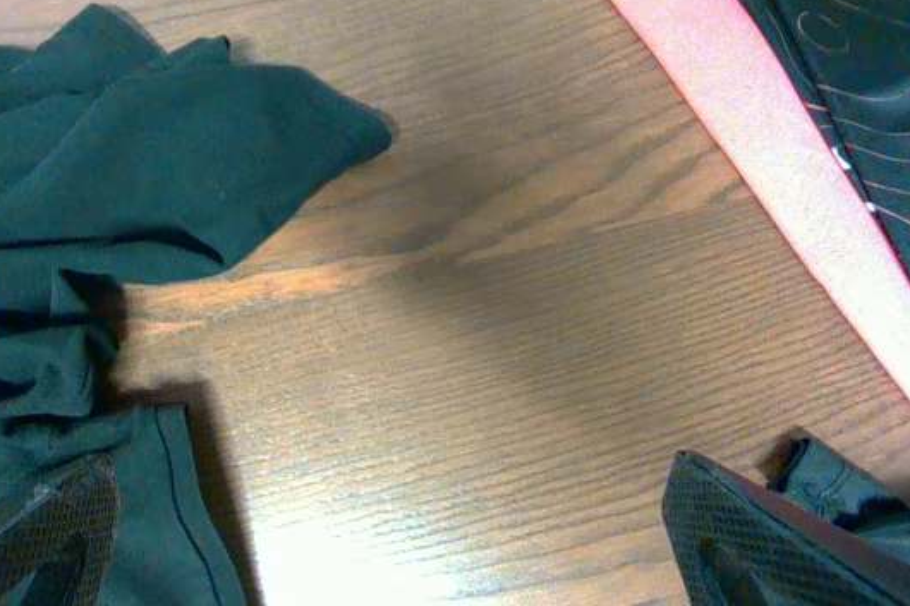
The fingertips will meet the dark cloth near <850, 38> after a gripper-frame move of 25 cm right, 7 cm up and 26 cm forward.
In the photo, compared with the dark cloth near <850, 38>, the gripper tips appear lower.
